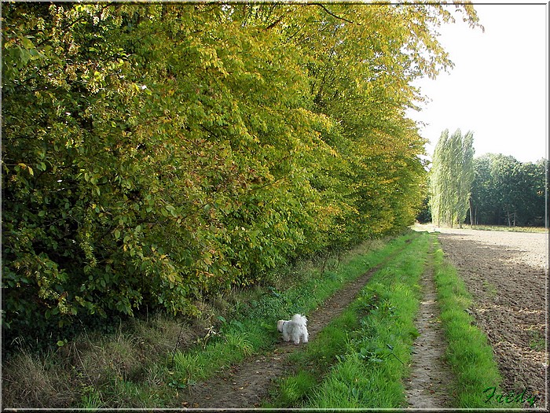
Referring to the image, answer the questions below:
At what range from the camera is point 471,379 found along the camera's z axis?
4.56 metres

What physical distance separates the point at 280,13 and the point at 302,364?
5641 millimetres

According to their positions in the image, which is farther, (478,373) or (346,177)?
(346,177)

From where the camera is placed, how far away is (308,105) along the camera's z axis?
934 centimetres

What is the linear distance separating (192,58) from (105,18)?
3.76 ft

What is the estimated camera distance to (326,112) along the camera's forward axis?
11734 millimetres

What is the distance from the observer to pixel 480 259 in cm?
1784

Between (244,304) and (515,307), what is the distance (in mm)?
5833

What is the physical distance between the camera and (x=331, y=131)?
10336mm

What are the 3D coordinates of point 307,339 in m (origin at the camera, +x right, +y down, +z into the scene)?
(0.55, 2.25, 6.57)

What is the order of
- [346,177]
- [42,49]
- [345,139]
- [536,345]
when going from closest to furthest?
[42,49] < [536,345] < [345,139] < [346,177]

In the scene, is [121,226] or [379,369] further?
[379,369]

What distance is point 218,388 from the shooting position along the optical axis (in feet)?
16.1

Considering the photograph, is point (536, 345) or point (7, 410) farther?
point (536, 345)

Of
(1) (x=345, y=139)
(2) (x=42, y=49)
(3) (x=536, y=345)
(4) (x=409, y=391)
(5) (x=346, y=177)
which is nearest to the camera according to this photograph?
(2) (x=42, y=49)

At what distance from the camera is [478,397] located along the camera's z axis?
13.6ft

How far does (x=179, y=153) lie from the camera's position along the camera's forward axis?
445 centimetres

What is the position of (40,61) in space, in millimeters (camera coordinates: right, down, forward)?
(-2277, -1403, 3770)

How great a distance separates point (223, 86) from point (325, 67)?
4937 mm

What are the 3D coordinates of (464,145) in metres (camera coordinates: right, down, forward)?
(18.17, -5.79, 37.19)

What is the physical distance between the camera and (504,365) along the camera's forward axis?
5102mm

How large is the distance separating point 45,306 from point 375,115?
1122 centimetres

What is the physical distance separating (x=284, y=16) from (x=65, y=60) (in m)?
3.87
